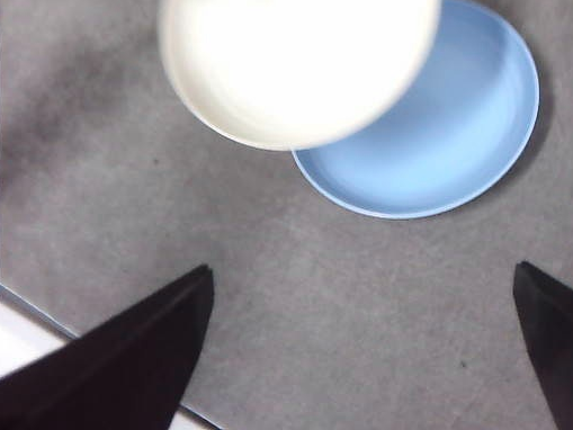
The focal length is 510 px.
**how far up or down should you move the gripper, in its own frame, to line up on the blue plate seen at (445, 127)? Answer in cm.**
You'd move 5.1 centimeters down.

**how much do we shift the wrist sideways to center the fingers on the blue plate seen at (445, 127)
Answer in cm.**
6.5 centimeters to the right, roughly.

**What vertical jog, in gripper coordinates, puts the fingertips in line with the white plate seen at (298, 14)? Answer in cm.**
Move 3.7 centimeters up.

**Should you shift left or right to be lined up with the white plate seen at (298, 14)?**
Left!

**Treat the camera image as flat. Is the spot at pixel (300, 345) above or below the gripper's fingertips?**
In the camera image, the spot at pixel (300, 345) is below the gripper's fingertips.

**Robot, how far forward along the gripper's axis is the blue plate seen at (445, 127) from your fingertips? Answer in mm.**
Around 281 millimeters to go.

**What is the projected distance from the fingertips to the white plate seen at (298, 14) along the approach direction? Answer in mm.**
It's 275 millimeters.

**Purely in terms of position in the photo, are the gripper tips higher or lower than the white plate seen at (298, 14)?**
In the photo, the gripper tips appear lower than the white plate seen at (298, 14).

